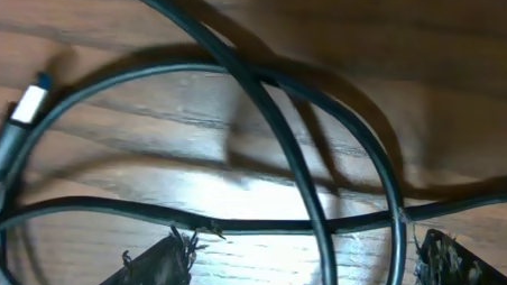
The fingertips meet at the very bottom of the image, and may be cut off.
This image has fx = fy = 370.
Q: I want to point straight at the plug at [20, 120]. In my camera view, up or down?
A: up
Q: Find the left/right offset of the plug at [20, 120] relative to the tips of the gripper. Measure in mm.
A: left 88 mm
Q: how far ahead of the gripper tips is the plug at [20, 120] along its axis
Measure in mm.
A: approximately 37 mm
